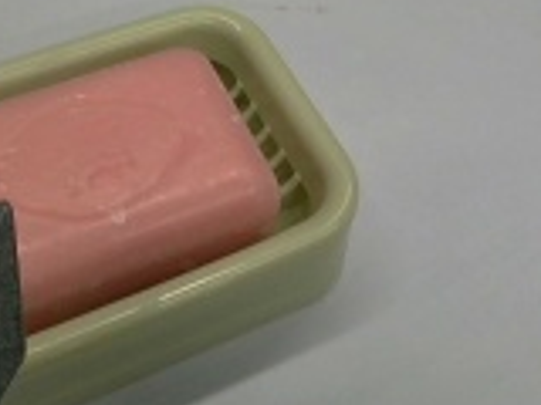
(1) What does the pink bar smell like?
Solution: I can't tell what it smells like from a photo.
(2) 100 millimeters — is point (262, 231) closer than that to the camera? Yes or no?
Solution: no
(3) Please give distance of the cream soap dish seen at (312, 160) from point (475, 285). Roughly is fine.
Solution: about 61 millimeters
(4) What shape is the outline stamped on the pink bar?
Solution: Oval
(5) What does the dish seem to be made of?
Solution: It looks like it's made of smooth, glossy plastic.
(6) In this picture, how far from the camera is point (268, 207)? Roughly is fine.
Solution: about 172 millimeters
